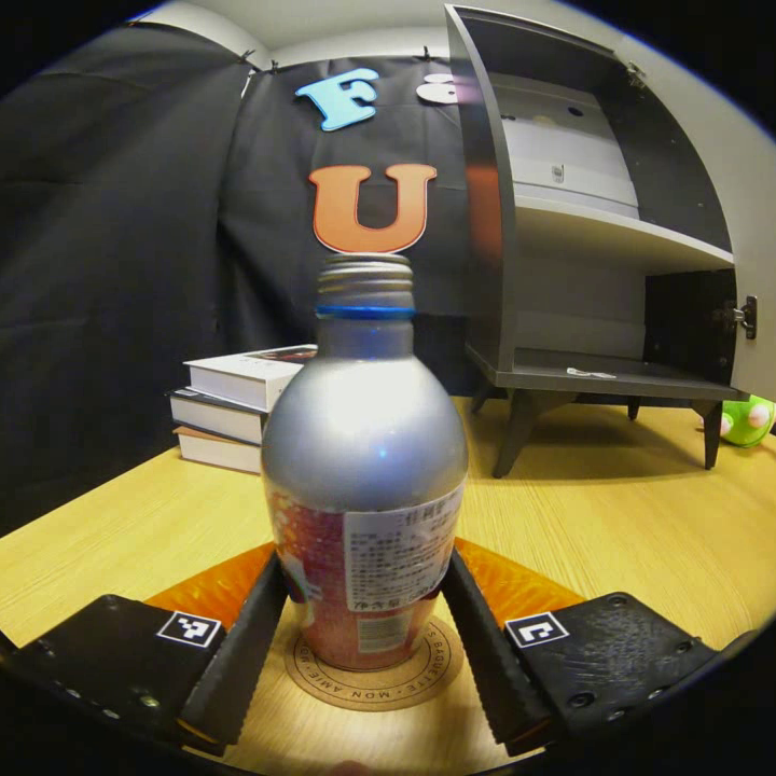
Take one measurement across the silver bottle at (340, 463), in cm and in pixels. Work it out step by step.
Real size ≈ 5.5 cm
Endpoints: (262, 476), (467, 444)
Size in the image = √((467 - 262)² + (476 - 444)²) = 207 px
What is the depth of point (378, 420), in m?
0.08
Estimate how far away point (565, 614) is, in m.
0.06
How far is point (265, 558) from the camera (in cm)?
11.6
